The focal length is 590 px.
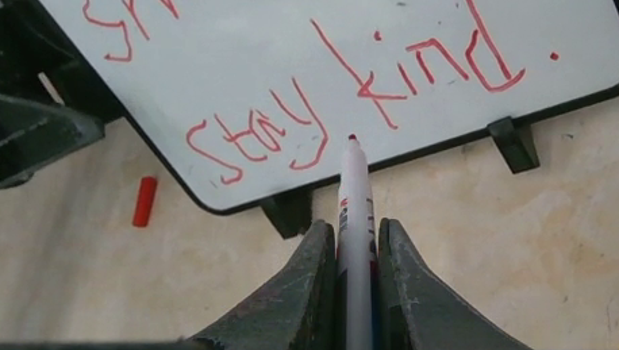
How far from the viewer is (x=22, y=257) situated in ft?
2.027

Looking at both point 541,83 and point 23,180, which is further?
point 23,180

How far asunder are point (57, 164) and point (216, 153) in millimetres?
322

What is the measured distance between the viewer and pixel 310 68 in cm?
31.1

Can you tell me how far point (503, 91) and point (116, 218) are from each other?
376mm

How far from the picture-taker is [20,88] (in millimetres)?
391

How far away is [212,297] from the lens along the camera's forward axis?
1.401 ft

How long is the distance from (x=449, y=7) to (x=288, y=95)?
10.7cm

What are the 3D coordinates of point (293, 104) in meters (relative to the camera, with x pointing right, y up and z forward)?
(-0.008, 0.040, 0.331)

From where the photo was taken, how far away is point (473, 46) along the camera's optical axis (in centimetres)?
26.5

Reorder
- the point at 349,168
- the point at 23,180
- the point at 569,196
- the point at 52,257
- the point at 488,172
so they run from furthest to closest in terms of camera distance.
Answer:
1. the point at 52,257
2. the point at 23,180
3. the point at 488,172
4. the point at 569,196
5. the point at 349,168

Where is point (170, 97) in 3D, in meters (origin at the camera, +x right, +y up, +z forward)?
(-0.083, 0.047, 0.367)

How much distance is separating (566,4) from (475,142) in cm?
10.8

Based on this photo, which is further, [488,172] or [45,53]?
[45,53]

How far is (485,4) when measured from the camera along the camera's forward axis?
0.823ft

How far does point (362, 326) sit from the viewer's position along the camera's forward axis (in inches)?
4.25

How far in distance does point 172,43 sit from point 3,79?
129 mm

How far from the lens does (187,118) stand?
372mm

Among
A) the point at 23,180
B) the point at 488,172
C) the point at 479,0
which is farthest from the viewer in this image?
the point at 23,180

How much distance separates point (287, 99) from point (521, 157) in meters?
0.131

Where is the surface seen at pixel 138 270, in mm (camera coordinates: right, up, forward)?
(-135, -76, 492)

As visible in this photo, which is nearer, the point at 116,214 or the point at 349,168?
the point at 349,168

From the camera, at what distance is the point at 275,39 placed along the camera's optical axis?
0.310 metres
